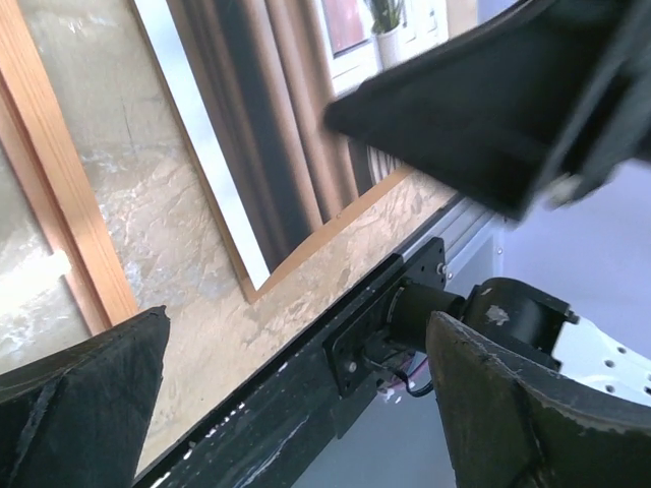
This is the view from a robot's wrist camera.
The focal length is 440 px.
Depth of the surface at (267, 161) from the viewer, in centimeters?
27.3 cm.
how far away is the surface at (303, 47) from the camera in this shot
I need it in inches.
11.0 in.
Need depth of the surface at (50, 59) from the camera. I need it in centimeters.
17.8 cm.
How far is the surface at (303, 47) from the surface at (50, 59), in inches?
5.9 in.
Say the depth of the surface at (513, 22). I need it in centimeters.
12.5 cm.
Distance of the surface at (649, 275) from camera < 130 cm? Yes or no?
Yes.
